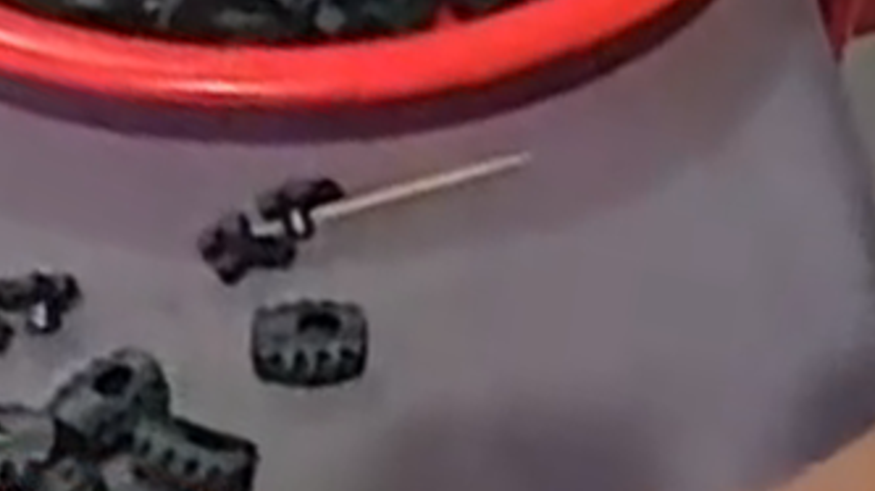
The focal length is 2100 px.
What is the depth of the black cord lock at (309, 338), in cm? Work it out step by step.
Endpoints: (249, 343), (369, 343)
Actual size ≈ 2.2 cm
Apparent size = 369 - 249 = 120 px
Depth = focal length · actual size / apparent size = 2100 · 2.2 / 120 = 38.5 cm
